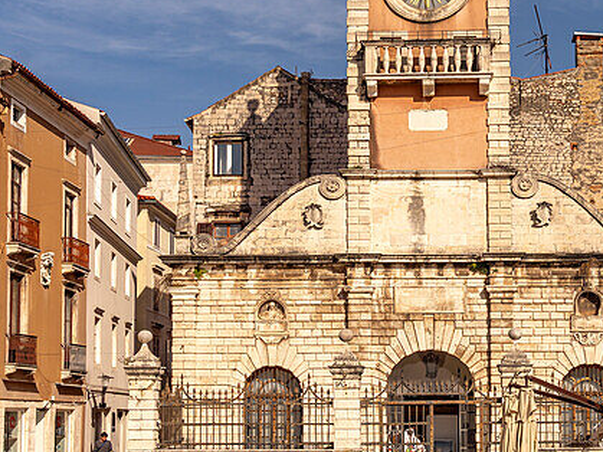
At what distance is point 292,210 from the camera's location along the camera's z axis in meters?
32.0

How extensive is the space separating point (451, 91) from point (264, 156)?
14282mm

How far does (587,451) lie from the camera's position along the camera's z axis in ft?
86.3

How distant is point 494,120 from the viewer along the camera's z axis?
107 feet

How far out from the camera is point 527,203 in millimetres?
31643

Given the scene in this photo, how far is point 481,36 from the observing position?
107 feet

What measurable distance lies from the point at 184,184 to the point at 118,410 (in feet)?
34.6

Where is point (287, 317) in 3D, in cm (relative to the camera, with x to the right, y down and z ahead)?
(-31, 211, 3162)

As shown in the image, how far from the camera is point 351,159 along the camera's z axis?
32710 mm

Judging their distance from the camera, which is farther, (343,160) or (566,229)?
(343,160)

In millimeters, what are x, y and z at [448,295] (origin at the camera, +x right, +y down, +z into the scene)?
(3447, 1635, 31428)

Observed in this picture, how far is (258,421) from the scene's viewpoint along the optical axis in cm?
3139

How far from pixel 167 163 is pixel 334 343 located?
25160 mm

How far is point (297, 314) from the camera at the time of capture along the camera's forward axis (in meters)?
31.6

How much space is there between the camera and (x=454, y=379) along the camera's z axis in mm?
31874

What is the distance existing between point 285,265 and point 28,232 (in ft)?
20.6

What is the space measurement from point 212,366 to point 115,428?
14483mm

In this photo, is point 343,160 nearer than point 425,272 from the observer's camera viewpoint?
No

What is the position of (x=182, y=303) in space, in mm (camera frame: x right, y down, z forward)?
(-2728, 1755, 31513)

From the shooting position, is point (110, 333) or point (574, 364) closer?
point (574, 364)

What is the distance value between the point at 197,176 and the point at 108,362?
7.41 meters
